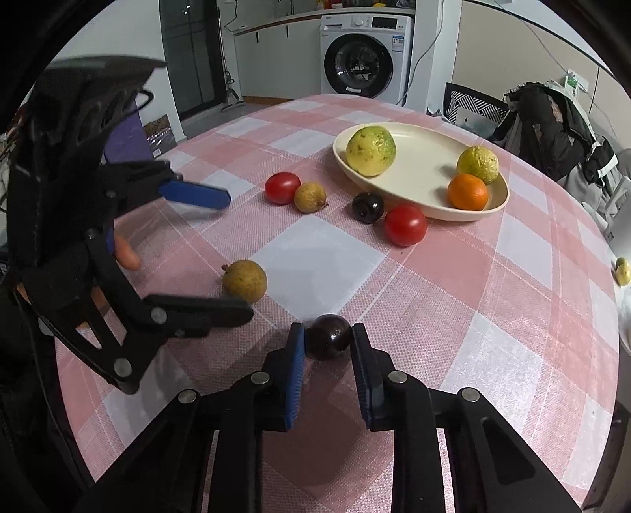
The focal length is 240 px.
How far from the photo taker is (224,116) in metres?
1.82

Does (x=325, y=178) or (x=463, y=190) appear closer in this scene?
(x=463, y=190)

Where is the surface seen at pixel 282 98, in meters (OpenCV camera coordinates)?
(-0.383, -1.552, 1.709)

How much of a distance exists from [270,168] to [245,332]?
7.42 inches

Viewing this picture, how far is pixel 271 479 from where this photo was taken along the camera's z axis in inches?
3.46

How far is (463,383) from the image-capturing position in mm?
115

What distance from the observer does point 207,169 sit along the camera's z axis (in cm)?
25.8

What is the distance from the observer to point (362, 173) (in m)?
0.21

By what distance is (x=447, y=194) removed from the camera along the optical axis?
216 mm

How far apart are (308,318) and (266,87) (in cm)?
240.8

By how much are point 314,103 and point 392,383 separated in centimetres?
52.3

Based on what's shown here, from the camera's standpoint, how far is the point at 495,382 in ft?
0.37

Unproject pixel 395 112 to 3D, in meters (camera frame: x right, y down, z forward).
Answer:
(0.139, -0.322, 0.391)

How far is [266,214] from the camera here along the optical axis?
19.9 cm

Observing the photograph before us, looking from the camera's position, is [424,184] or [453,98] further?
[453,98]

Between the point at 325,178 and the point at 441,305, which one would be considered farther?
the point at 325,178

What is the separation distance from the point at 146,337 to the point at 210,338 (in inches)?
2.38

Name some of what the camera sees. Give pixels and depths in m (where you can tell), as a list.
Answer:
- washing machine (361, 59)
- dark round fruit (329, 334): 0.111 m
